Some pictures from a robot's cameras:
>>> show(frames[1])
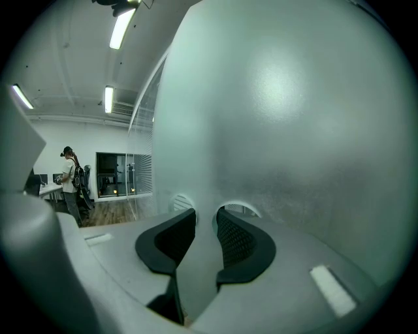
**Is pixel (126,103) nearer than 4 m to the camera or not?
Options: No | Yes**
Yes

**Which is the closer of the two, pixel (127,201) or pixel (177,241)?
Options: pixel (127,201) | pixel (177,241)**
pixel (177,241)

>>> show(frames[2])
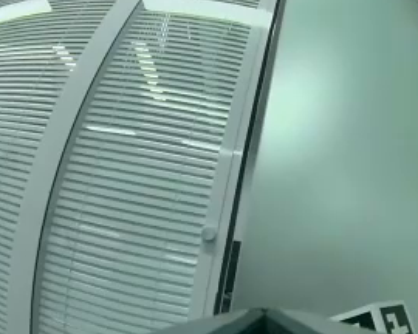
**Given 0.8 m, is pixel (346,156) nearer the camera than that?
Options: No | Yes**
Yes

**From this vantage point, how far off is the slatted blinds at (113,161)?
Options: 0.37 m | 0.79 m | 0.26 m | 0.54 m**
0.54 m

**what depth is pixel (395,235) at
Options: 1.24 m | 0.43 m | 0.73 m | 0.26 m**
0.43 m

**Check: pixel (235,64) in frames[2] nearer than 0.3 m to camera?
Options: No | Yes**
No

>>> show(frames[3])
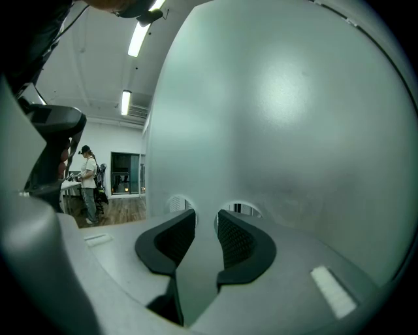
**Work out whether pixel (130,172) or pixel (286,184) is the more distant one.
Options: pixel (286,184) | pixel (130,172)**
pixel (130,172)

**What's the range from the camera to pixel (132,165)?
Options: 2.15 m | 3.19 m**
3.19 m

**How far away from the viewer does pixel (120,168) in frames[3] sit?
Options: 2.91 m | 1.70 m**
2.91 m

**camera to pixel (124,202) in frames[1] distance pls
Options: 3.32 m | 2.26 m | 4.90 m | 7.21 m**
2.26 m

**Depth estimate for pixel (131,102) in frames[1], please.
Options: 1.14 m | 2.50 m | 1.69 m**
2.50 m

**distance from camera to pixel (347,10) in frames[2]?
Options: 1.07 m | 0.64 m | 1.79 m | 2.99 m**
0.64 m

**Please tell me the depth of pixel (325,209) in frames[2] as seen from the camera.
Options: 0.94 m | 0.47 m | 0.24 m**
0.47 m

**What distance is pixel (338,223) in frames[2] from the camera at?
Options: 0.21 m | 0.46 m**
0.46 m

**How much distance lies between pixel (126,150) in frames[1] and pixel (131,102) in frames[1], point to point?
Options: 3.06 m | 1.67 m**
1.67 m

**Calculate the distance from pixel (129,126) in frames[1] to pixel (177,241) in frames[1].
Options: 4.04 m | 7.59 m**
4.04 m

